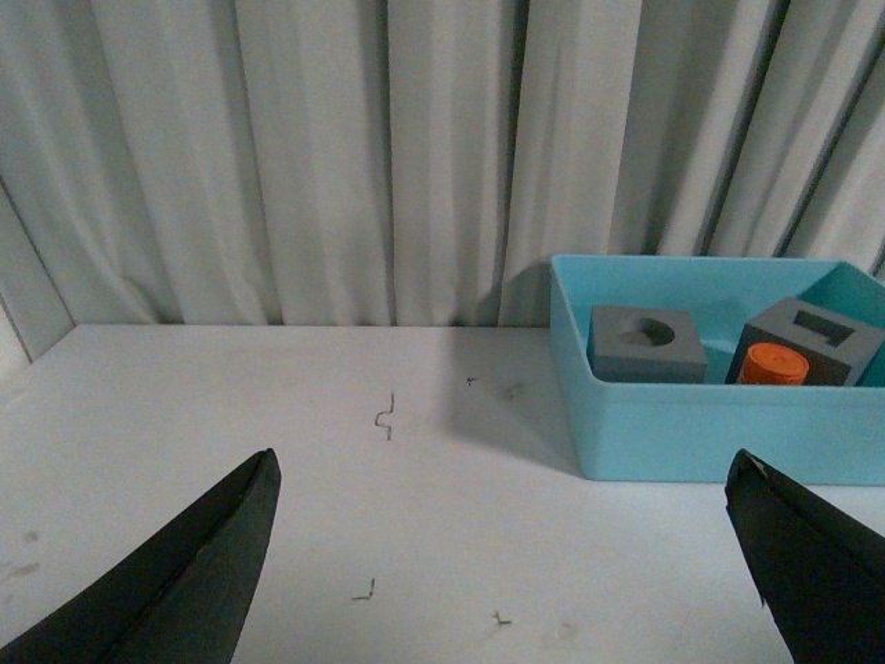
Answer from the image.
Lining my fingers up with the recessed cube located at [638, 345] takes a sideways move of 0.16 metres to the right.
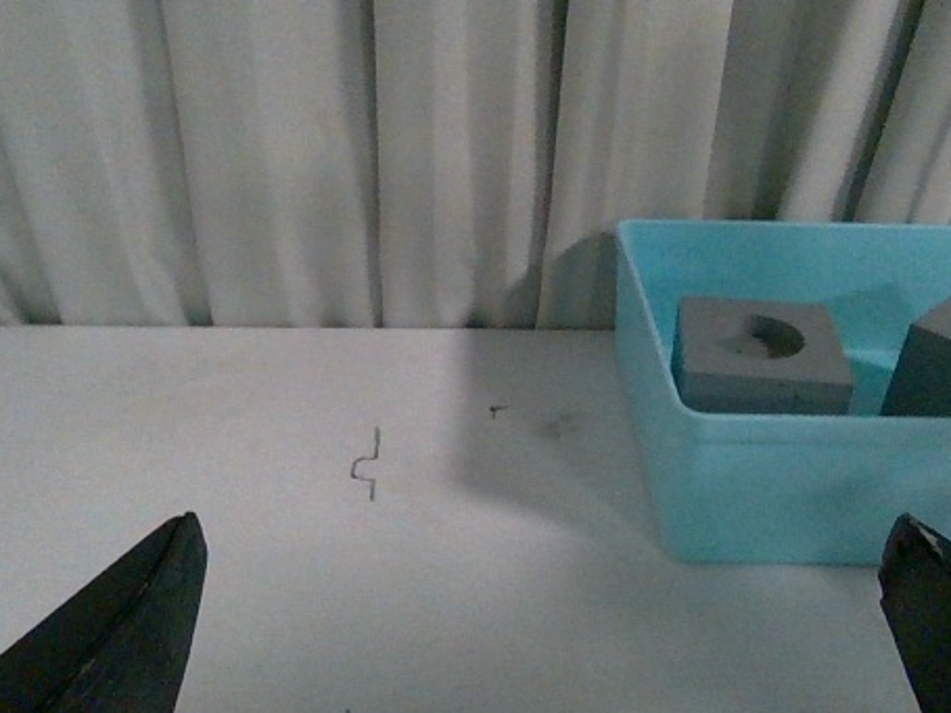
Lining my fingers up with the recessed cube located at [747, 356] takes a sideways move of 0.16 metres to the right.
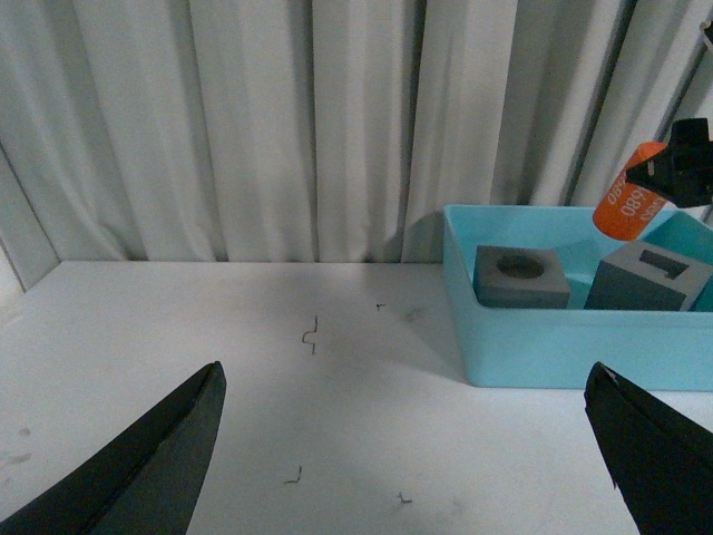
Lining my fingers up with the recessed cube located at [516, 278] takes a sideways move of 0.16 metres to the right.
